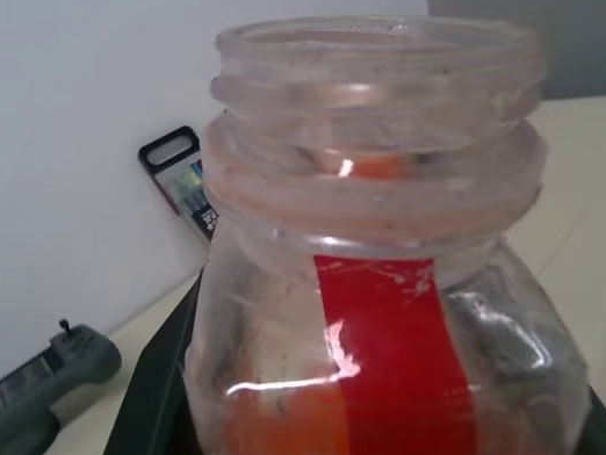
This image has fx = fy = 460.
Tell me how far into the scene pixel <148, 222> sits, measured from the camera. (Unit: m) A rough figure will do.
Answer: Estimated at 0.59m.
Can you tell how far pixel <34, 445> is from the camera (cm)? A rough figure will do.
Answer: I'd estimate 41cm.
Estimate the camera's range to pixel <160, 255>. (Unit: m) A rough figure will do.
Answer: Roughly 0.60m.
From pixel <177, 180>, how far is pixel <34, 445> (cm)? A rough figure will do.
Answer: It comes to 32cm.
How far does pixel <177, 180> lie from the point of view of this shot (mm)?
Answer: Roughly 579mm.
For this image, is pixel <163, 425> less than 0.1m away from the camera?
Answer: yes
